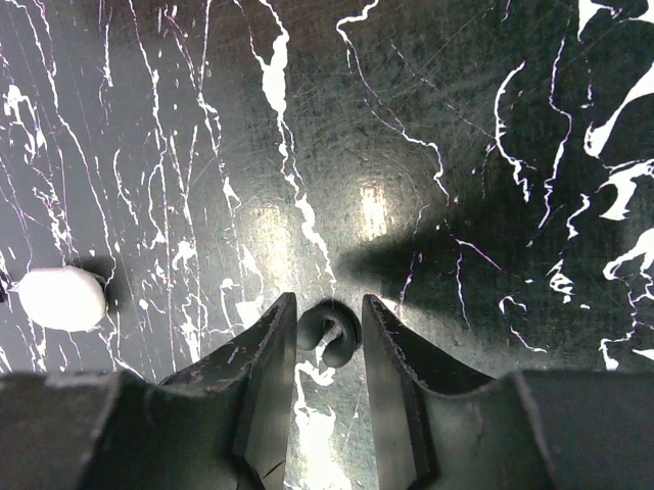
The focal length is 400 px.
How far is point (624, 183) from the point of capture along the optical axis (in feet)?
0.37

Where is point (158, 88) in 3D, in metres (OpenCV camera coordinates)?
(-0.079, -0.074, 0.183)

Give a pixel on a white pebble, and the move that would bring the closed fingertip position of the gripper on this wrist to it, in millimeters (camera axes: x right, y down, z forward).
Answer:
[61, 298], offset (-160, 10, 90)

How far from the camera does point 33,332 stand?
0.31 metres

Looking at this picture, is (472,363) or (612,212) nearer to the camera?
(612,212)

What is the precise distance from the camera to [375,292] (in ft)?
0.52

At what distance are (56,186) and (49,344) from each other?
0.14 m

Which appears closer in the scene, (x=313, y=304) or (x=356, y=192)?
(x=356, y=192)

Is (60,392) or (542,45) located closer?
(60,392)

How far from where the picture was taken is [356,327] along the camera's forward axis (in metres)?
0.17

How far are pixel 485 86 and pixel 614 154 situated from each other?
0.135ft

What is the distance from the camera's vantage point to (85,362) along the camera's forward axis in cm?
28.6

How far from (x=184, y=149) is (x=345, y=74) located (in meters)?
0.09

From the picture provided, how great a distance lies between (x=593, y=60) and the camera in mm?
107

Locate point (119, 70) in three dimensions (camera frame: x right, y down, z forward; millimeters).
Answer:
(-102, -86, 191)

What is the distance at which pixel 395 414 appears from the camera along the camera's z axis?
0.223 ft

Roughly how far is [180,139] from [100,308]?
0.416 feet

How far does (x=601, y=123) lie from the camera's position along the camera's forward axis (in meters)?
0.11
